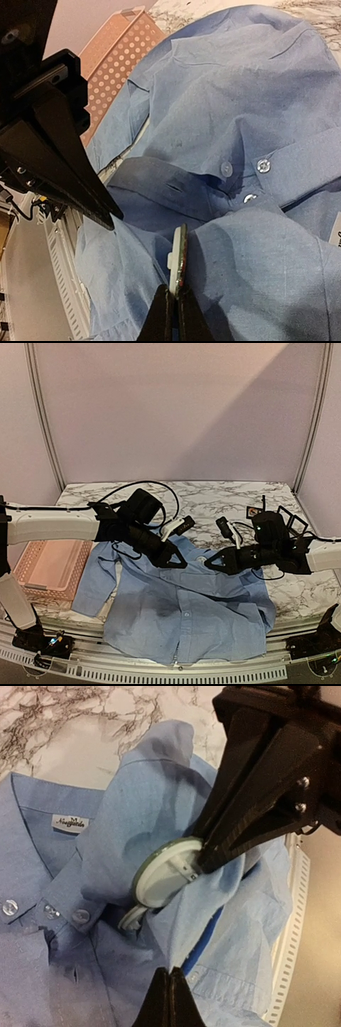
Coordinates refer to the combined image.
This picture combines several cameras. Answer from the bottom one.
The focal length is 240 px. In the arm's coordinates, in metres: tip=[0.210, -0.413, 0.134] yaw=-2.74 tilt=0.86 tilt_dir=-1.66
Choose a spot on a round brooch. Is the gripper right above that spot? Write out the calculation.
Round brooch: pixel (163, 876)
Spot straight below the gripper: (151, 971)
Gap right in the image ≈ -0.003 m
Gap up in the image ≈ 0.045 m
Image right, in the arm's axes = (cos(yaw), sin(yaw)) = (cos(-2.74), sin(-2.74)) = (-0.920, -0.391)
Image up, in the arm's axes = (-sin(yaw), cos(yaw)) = (0.391, -0.920)
Move = gap right * image right + gap up * image up = -0.003 * (-0.920, -0.391) + 0.045 * (0.391, -0.920) = (0.020, -0.040) m
New position = tip + move = (0.210, -0.413) + (0.020, -0.040) = (0.230, -0.453) m
Distance to move = sqrt(0.020^2 + (-0.040)^2) = 0.045 m
Lined up (within 0.02 m)? 0.045 >= 0.02, so no
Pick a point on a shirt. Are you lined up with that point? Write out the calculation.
Shirt: pixel (21, 906)
Spot straight below the gripper: (151, 971)
Gap right in the image ≈ -0.069 m
Gap up in the image ≈ 0.030 m
Image right, in the arm's axes = (cos(yaw), sin(yaw)) = (cos(-2.74), sin(-2.74)) = (-0.920, -0.391)
Image up, in the arm's axes = (-sin(yaw), cos(yaw)) = (0.391, -0.920)
Move = gap right * image right + gap up * image up = -0.069 * (-0.920, -0.391) + 0.030 * (0.391, -0.920) = (0.075, -0.001) m
New position = tip + move = (0.210, -0.413) + (0.075, -0.001) = (0.285, -0.414) m
Distance to move = sqrt(0.075^2 + (-0.001)^2) = 0.075 m
Lined up (within 0.02 m)? 0.075 >= 0.02, so no
